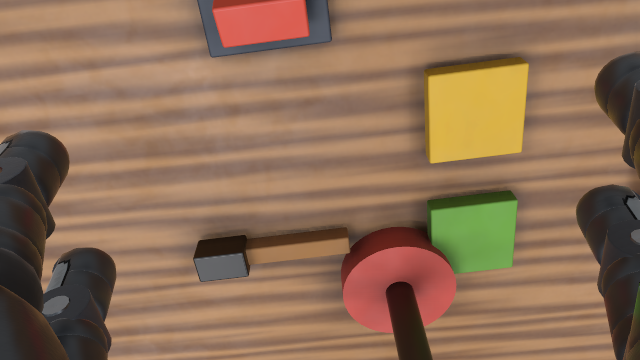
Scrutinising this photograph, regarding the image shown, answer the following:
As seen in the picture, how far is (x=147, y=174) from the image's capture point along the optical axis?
431mm

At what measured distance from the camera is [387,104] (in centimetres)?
40.5

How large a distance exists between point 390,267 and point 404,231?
35 millimetres

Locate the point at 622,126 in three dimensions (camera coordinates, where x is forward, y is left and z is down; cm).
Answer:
(11.0, -6.6, -1.2)

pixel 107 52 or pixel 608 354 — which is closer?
pixel 107 52

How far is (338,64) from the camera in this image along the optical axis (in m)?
0.388

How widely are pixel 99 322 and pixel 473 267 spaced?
0.397 meters

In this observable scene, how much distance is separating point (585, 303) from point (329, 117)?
336mm

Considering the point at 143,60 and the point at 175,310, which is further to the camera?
the point at 175,310

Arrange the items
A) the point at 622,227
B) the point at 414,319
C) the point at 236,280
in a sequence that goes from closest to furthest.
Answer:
the point at 622,227 < the point at 414,319 < the point at 236,280

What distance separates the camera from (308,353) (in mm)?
544

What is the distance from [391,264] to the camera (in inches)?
17.65

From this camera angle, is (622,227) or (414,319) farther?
(414,319)

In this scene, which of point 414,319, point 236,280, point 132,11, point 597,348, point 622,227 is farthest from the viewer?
point 597,348

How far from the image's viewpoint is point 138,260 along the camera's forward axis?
0.475 m

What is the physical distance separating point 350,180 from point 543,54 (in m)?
0.181

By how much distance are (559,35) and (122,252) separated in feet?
1.356

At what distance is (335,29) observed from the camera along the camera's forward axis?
37.5 centimetres

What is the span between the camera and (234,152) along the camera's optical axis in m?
0.423

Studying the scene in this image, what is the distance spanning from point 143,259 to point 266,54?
0.230 m

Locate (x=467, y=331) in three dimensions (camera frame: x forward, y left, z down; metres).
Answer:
(0.534, -0.155, 0.160)

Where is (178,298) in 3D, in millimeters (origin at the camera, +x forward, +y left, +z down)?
(500, 139, 117)

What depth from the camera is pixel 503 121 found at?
396 millimetres
